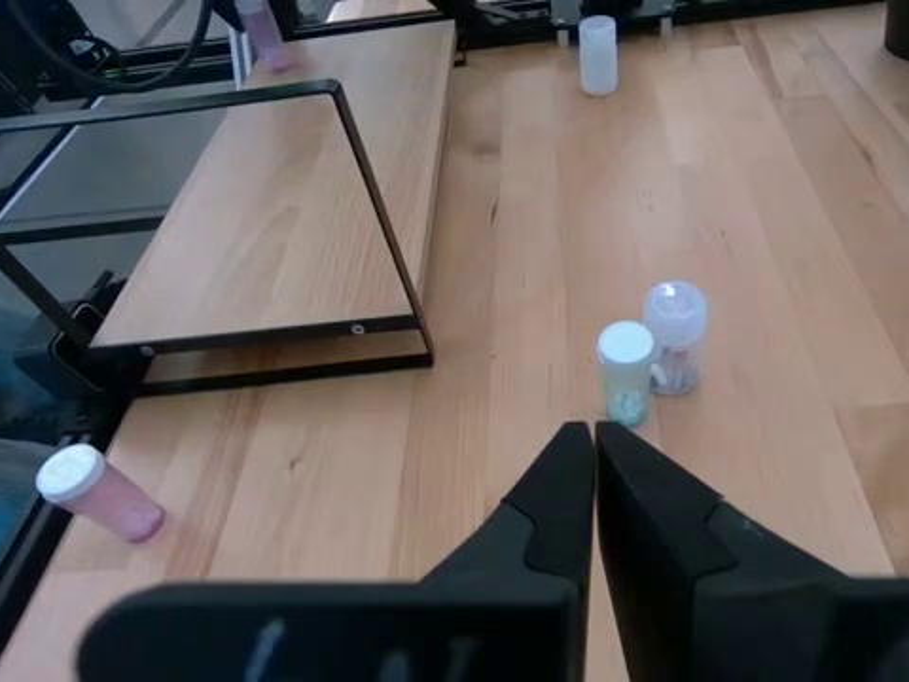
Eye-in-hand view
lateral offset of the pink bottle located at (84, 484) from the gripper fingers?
22.7 cm to the left
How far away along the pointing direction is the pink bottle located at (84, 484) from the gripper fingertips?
14.5 cm
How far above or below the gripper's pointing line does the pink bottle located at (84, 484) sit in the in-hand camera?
10.7 cm down
